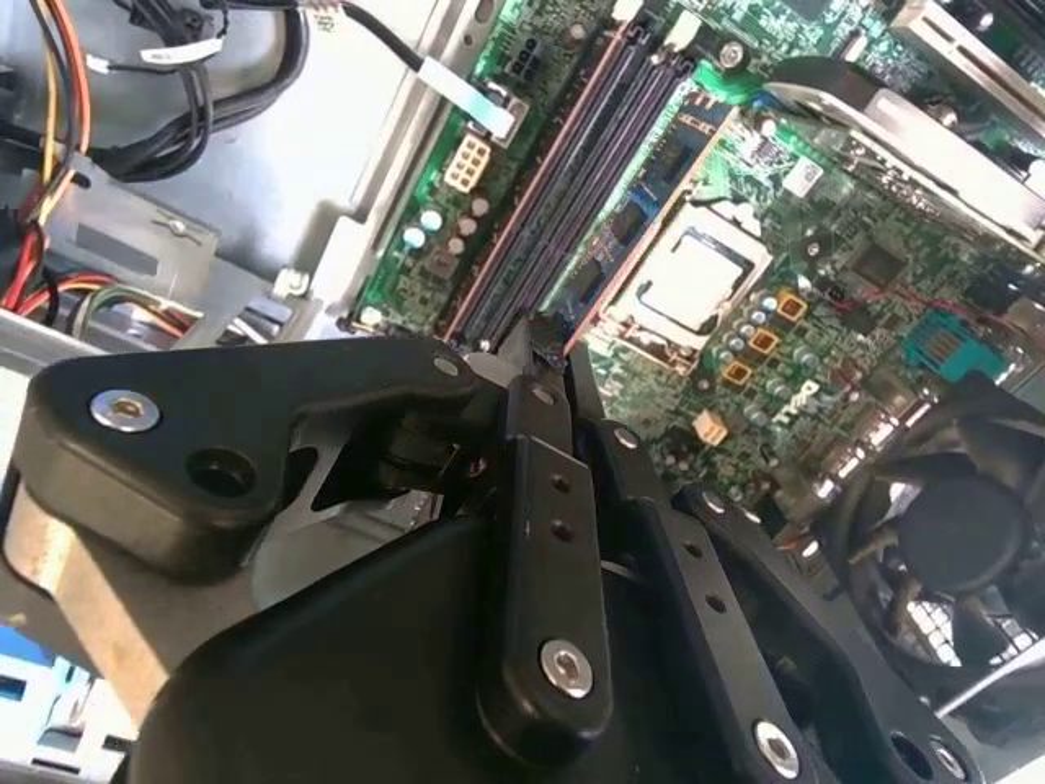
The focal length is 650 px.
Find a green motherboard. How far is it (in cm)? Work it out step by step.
Pixel: (866, 302)
Edges: (513, 112), (1024, 363)
Size in the image = √((1024 - 513)² + (363 - 112)²) = 569 px
Physical size ≈ 22.5 cm
Depth = focal length · physical size / size in the image = 650 · 22.5 / 569 = 25.7 cm
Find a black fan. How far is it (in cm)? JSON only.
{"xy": [938, 523], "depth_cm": 23.3}
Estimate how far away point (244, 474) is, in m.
0.07
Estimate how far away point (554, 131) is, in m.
0.23
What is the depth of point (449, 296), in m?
0.28
